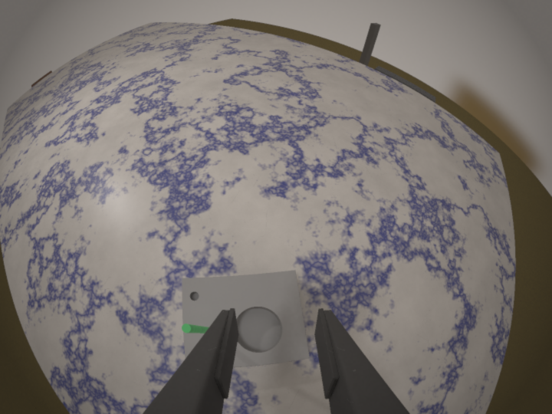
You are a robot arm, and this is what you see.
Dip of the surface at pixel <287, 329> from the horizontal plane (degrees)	0
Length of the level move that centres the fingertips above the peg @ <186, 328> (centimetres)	4.6
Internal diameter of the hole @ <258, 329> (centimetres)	4.0
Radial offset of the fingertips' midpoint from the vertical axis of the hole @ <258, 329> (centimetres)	0.6
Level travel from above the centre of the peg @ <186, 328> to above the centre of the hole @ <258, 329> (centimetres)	4.0
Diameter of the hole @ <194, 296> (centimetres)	0.8
